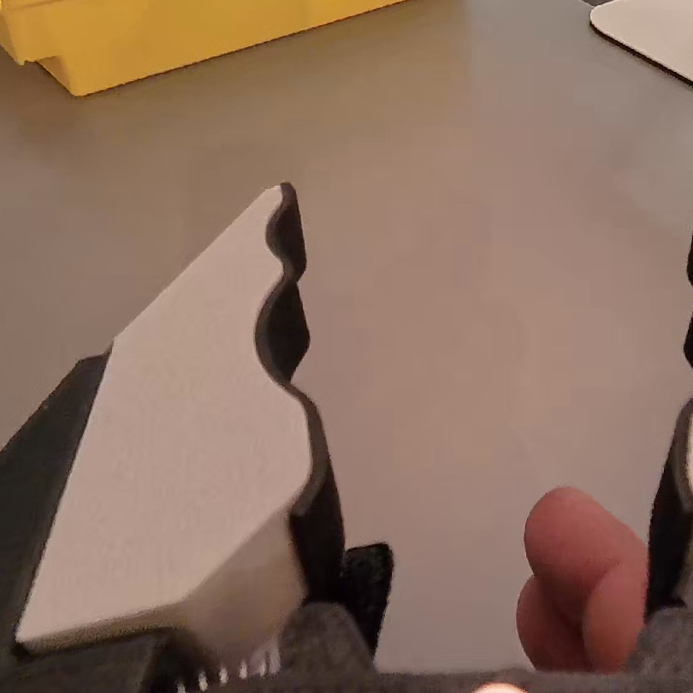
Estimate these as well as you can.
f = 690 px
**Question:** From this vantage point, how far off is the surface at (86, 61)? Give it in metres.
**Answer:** 0.346

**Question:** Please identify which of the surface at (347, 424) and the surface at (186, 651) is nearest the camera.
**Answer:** surface at (186, 651)

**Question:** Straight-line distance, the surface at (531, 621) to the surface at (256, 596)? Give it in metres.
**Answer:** 0.100

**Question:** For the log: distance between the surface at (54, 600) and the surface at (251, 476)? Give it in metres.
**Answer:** 0.019

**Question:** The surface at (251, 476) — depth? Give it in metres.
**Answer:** 0.079

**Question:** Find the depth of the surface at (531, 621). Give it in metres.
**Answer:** 0.153

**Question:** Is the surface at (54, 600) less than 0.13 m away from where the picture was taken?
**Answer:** yep

